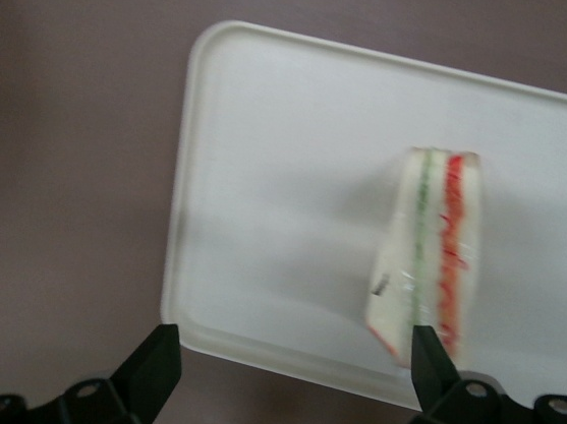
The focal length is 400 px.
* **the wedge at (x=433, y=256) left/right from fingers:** 3 in right
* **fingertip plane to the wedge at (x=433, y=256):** 4 in
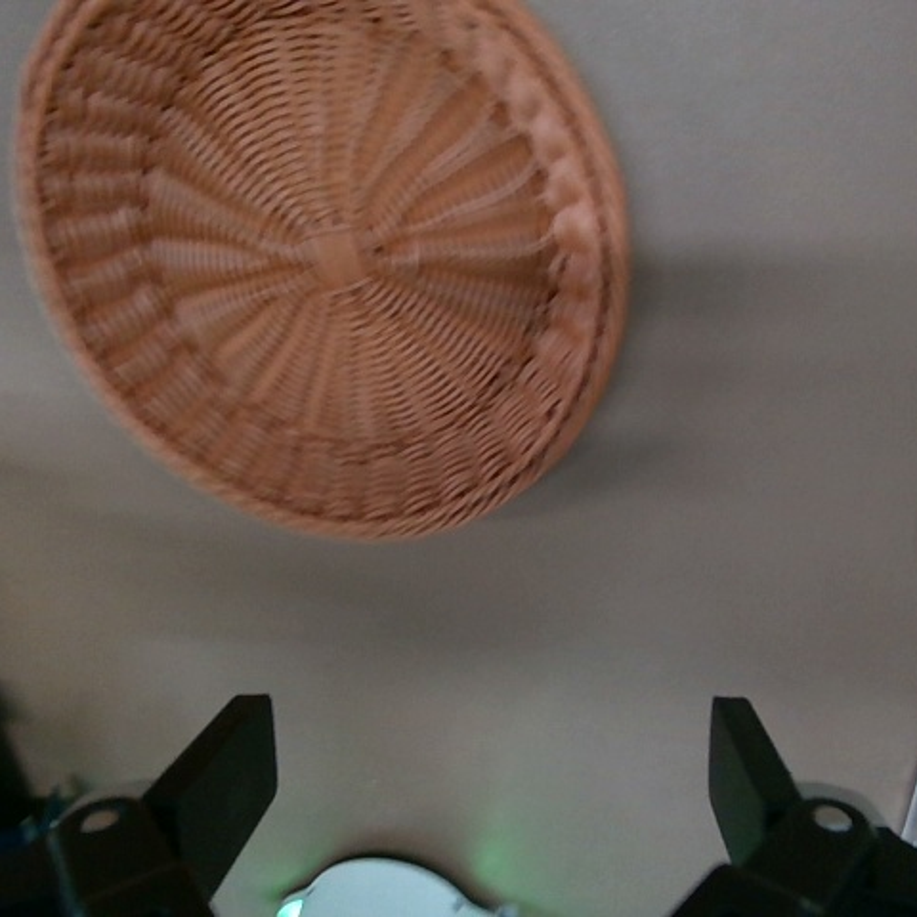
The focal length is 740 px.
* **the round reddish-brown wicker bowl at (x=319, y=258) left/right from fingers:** 4 in left
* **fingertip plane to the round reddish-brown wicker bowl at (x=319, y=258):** 10 in
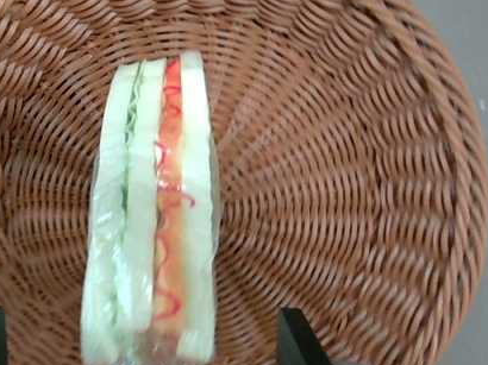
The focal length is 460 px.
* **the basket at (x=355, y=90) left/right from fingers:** 4 in right
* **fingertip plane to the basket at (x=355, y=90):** 4 in
